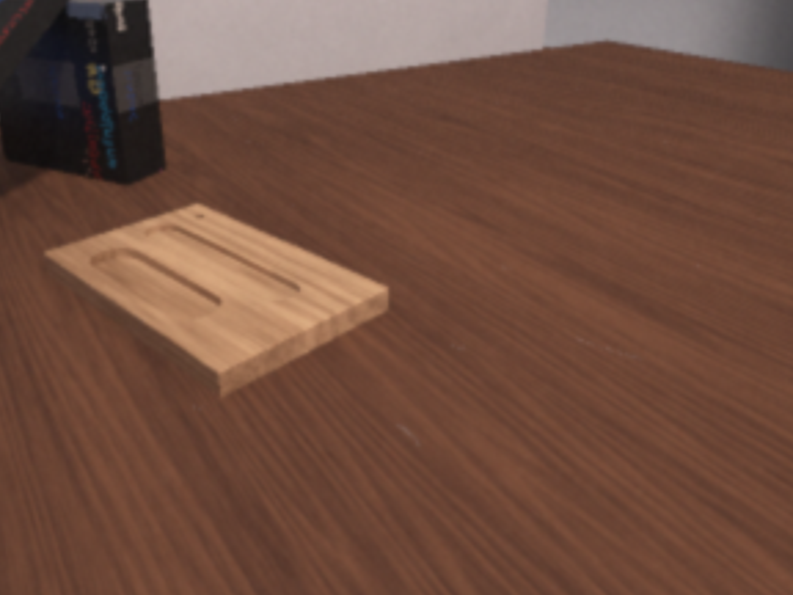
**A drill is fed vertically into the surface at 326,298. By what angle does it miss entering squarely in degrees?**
1 deg

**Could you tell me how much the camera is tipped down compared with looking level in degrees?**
29 deg

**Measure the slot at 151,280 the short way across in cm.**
2.5 cm

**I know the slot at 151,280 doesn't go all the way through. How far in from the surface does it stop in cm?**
0.5 cm

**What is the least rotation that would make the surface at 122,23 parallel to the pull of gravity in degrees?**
0 deg

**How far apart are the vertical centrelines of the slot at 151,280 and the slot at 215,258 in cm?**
3.4 cm

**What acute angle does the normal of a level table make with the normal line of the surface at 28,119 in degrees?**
90 deg

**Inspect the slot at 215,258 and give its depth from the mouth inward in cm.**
0.4 cm

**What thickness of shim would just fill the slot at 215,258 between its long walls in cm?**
2.0 cm

